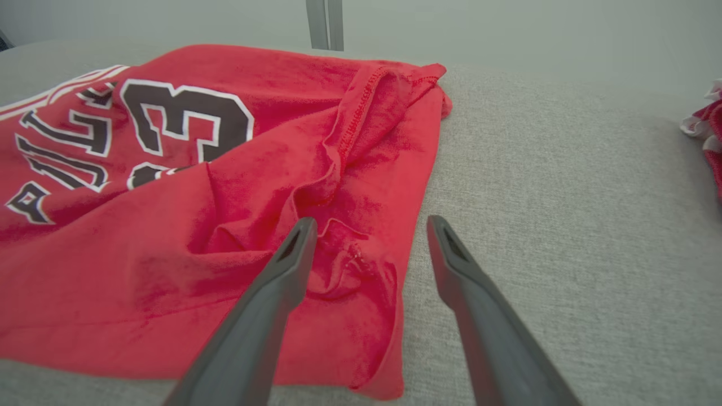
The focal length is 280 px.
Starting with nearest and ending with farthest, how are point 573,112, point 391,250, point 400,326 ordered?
point 400,326 < point 391,250 < point 573,112

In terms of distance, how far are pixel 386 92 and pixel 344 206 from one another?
0.265ft

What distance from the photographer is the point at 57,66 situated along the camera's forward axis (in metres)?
0.302

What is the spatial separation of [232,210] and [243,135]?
0.167 ft

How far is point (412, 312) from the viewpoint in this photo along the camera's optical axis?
129 mm

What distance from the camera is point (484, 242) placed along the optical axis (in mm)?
152

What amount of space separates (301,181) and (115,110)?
138 mm

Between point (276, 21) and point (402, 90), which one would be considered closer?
point (402, 90)

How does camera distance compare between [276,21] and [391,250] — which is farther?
[276,21]

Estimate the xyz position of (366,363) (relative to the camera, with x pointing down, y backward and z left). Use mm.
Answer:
(61, -104, -3)

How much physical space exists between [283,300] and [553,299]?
0.429 ft

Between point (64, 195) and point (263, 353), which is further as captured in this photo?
point (64, 195)

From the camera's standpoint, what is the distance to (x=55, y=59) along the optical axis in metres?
0.320

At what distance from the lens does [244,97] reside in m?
0.154

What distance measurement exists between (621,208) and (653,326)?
0.248 ft

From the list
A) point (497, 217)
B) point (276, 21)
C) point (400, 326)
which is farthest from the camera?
point (276, 21)

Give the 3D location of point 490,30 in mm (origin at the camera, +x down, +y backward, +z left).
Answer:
(-342, -544, -262)

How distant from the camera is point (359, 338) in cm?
11.1

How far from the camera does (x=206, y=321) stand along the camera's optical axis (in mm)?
118

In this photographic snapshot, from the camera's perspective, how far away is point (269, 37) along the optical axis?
0.649 metres

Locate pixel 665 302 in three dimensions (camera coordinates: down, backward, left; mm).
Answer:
(51, -133, -156)

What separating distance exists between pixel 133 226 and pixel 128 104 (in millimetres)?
84

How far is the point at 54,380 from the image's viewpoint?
11.3cm
